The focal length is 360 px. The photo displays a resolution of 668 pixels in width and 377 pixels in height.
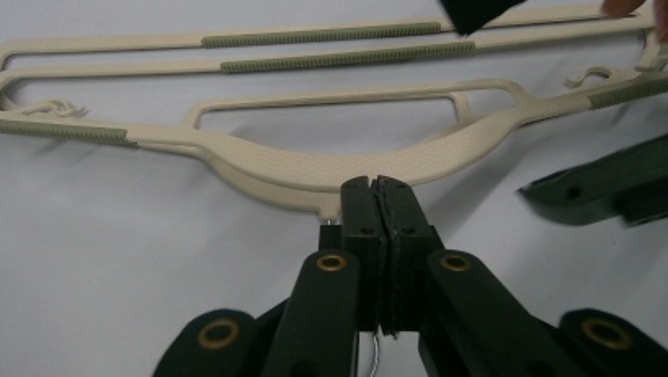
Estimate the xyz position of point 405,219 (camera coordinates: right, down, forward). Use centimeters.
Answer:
(1.7, 0.7, 8.5)

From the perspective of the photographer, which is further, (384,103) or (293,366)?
(384,103)

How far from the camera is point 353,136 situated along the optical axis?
188 mm

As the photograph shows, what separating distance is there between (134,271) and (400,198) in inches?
5.16

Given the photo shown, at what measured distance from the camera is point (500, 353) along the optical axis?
0.169 feet

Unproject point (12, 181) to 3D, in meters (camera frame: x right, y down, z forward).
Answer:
(-0.167, -0.003, 0.184)

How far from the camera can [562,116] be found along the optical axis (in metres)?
0.188

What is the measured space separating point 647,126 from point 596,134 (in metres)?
0.028

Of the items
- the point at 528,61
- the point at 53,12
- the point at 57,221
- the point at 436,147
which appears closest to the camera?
the point at 436,147

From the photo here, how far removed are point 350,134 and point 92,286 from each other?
14.1 cm

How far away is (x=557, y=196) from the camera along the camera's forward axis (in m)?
0.089

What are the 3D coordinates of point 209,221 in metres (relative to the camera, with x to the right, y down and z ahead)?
(-0.059, 0.016, 0.170)

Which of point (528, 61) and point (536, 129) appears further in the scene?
point (528, 61)

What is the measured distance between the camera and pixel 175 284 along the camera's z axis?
0.515 feet

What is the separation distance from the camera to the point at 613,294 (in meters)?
0.147

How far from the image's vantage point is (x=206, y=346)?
57 mm

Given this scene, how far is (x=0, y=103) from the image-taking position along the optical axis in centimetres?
20.4

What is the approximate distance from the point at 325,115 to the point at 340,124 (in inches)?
0.42

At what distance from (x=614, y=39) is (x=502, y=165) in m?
0.122

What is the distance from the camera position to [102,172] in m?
0.184

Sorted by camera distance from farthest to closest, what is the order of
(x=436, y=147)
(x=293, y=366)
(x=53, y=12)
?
(x=53, y=12), (x=436, y=147), (x=293, y=366)

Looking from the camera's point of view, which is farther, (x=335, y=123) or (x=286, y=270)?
(x=335, y=123)

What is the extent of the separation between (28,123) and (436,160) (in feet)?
0.689
